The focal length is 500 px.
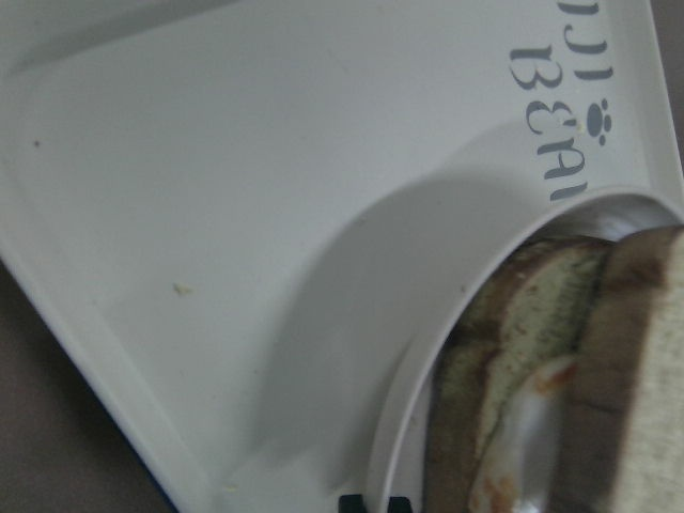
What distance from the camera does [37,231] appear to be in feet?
0.366

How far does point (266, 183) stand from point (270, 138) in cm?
1.3

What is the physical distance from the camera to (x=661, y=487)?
13.2 cm

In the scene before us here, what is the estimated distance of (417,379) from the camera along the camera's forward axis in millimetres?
152

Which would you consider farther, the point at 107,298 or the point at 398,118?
the point at 398,118

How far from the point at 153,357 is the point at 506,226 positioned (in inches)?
5.49

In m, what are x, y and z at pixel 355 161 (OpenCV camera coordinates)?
(0.004, -0.031, 0.159)

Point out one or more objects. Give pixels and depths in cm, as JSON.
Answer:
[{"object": "sandwich", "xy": [534, 353], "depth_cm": 14.4}]

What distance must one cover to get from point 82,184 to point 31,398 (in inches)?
2.10

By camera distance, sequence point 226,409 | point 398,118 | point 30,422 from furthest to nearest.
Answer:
point 398,118 → point 226,409 → point 30,422

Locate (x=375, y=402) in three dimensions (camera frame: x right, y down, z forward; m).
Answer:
(0.011, 0.049, 0.172)

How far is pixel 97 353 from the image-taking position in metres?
0.120

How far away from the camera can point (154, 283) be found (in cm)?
12.9

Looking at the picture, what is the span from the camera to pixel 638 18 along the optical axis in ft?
0.765

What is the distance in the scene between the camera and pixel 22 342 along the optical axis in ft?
0.388

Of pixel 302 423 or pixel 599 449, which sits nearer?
pixel 599 449

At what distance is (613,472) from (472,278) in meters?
0.065

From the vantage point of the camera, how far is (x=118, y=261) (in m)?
0.124
